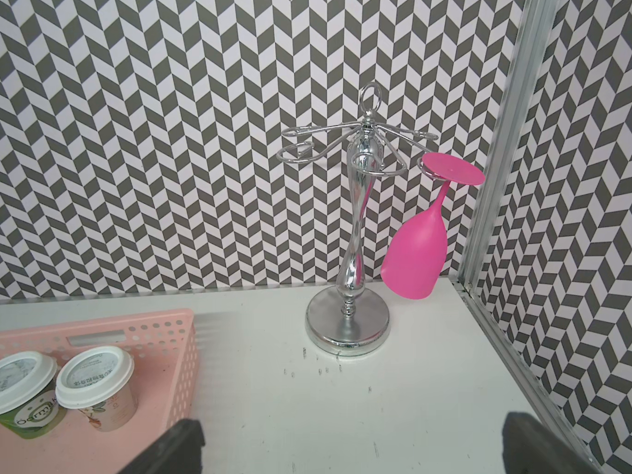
Distance of the surface at (x=261, y=337) from the lens? Roughly is fine. Write numbers in words.
Fifty-one centimetres
Is the surface at (x=565, y=427) less than 27 centimetres from the camera?
No
Could you tell me how far apart the surface at (x=444, y=183) and the surface at (x=249, y=71) really are? Roughly is fine. Write numbers in words.
Thirty-one centimetres
